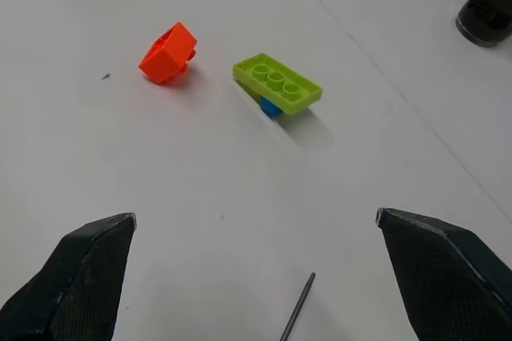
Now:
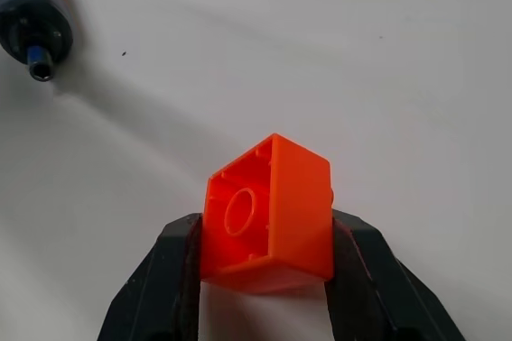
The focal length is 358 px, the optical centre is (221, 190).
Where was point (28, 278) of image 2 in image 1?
[42, 42]
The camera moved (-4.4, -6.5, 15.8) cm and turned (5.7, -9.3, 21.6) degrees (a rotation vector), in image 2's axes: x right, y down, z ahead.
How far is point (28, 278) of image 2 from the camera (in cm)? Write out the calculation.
In image 1: (42, 42)
Lens distortion: small
With the camera's turn undone = (42, 42) rotated by (-5.7, 9.3, -21.6) degrees = (81, 148)
Parallax in y = 148 - 278 = -130 px
Pixels from centre = 148 - 190 = -42 px
Depth = (focal length × move down - pixels from centre × move ahead) / parallax = (358 × (-6.5) - (-42) × 15.8) / (-130) = (-2327 - (-663.6)) / (-130) = -1663.4 / (-130) = 12.8 cm
